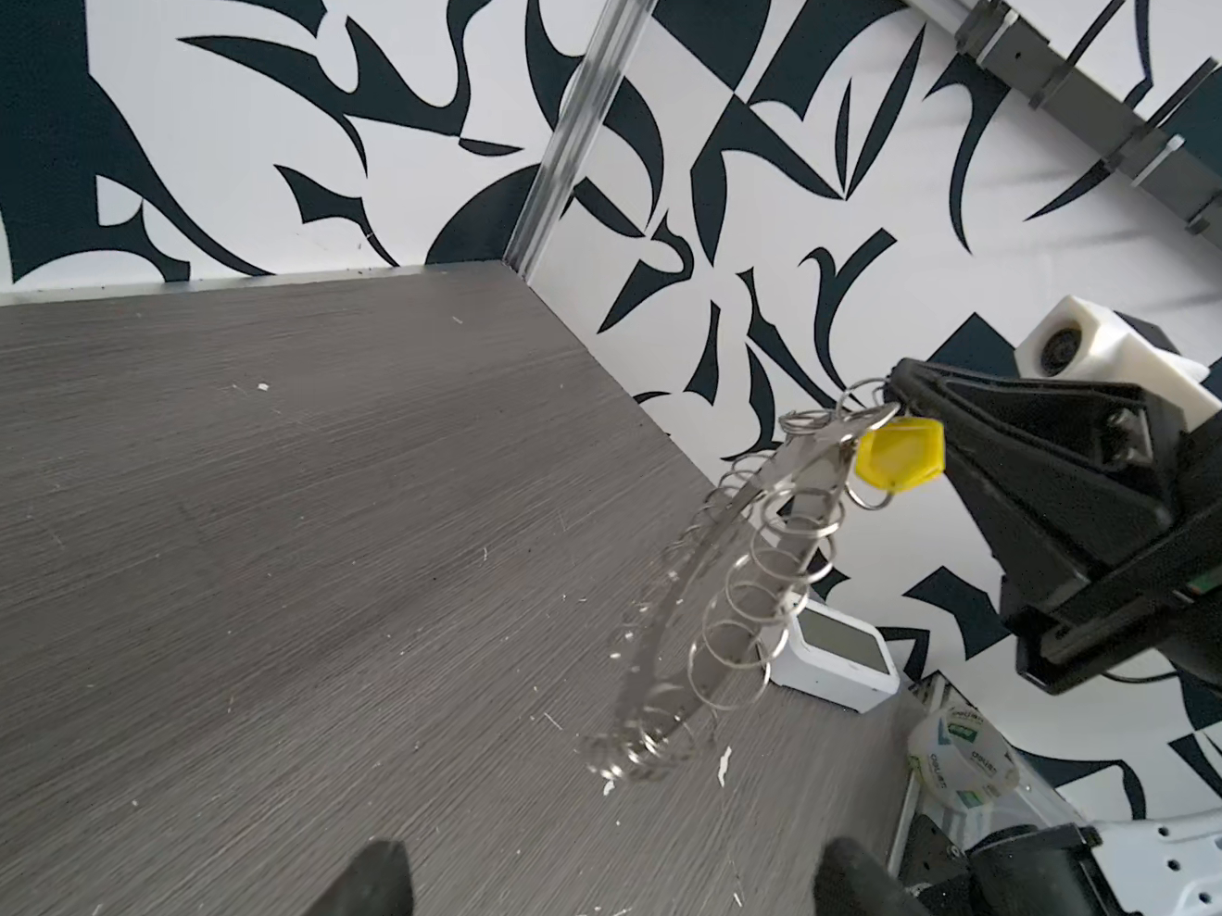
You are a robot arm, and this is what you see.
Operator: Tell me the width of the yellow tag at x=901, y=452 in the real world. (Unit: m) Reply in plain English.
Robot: The width across the yellow tag at x=901, y=452 works out to 0.026 m.
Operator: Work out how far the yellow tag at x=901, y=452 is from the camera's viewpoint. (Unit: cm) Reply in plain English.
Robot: In this image, the depth of the yellow tag at x=901, y=452 is roughly 19.0 cm.
